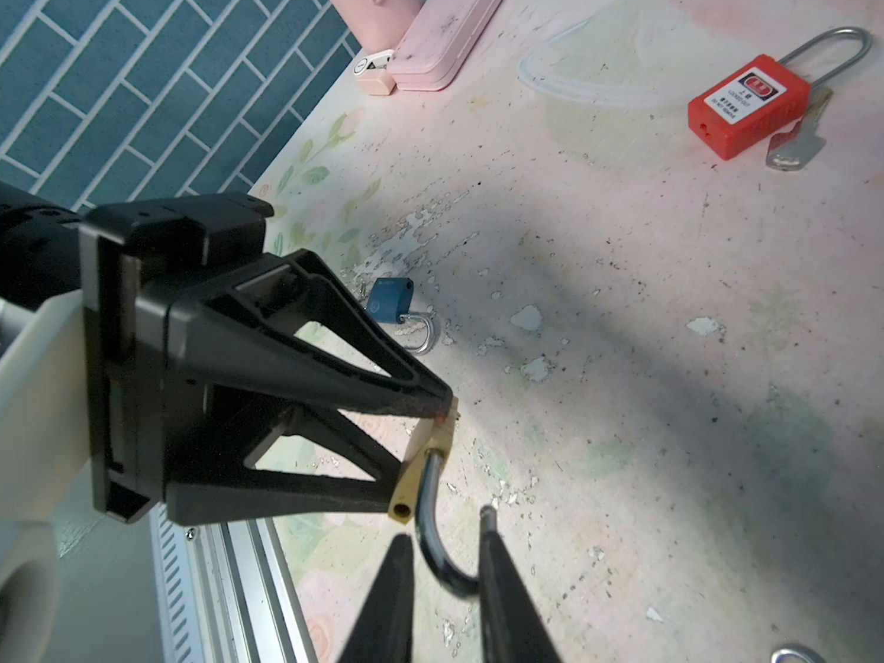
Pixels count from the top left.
Input: If this image were displayed mirrored, would the red padlock at (758,99) show up on the right or left half?
Output: left
Input: If x-coordinates increased from the right edge toward the left edge, would the dark blue padlock at (392,291) have a lower x-coordinate than the red padlock at (758,99)?
Output: no
